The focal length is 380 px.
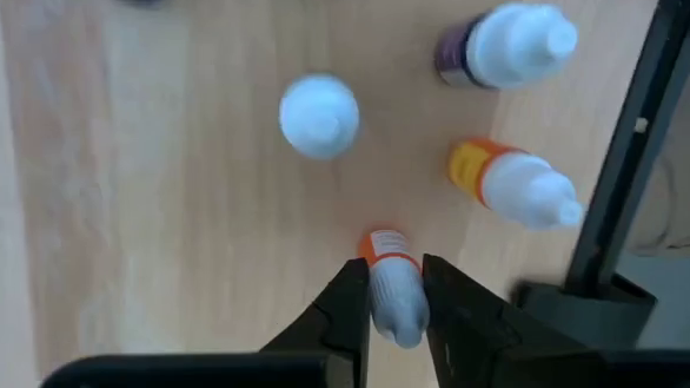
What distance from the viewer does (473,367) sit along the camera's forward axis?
65 mm

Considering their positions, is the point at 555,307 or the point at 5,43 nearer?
the point at 5,43

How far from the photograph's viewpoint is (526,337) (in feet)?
0.200

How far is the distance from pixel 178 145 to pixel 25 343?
3.54 inches

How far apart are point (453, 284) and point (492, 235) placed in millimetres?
56

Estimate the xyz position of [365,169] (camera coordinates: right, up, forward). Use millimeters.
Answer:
(7, 8, 122)

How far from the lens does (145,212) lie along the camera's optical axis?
12.1 cm

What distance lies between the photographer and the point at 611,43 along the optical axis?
4.56 inches

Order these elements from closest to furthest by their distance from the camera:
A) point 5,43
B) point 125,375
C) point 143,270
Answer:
point 125,375, point 5,43, point 143,270

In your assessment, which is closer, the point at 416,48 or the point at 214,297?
the point at 416,48

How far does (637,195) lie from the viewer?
0.134 metres

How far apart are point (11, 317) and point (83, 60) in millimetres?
90

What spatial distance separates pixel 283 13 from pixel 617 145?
0.383 feet

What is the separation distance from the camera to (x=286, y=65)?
11.1cm

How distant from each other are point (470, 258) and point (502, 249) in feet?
0.039

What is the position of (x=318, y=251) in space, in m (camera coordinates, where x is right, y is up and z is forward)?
(-0.009, -0.020, 0.130)

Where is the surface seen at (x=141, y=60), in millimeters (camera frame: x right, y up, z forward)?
(-56, 37, 108)

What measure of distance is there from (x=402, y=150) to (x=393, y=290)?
0.161 ft

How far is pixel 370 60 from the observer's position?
11.2 centimetres

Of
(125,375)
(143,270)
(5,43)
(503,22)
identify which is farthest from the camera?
(143,270)

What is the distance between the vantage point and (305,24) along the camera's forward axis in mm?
108

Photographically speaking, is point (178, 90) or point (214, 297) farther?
point (214, 297)

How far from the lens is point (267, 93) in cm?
11.3
